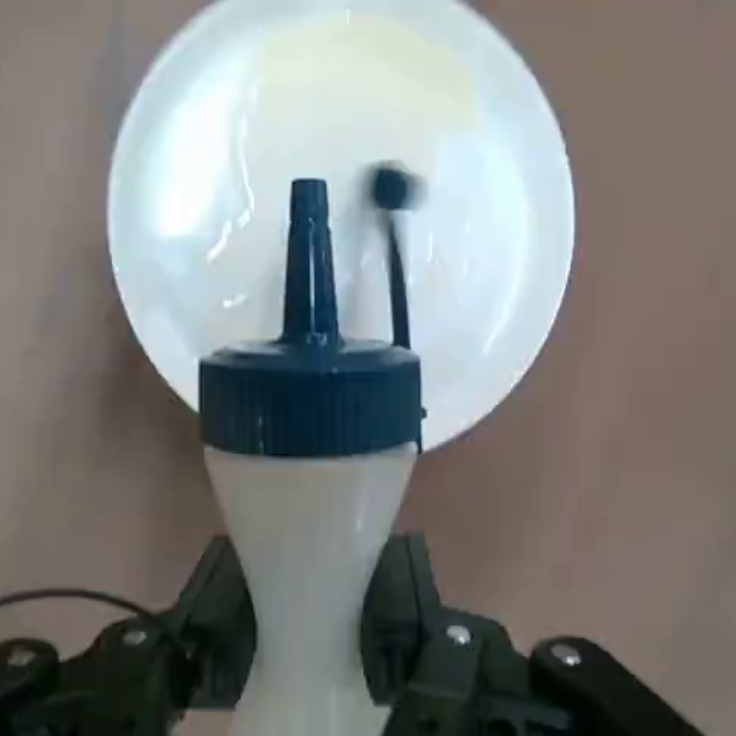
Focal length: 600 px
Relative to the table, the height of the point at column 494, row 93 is 1.6 cm.
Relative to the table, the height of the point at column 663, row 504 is 0.0 cm.
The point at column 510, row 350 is 1.7 cm above the table.
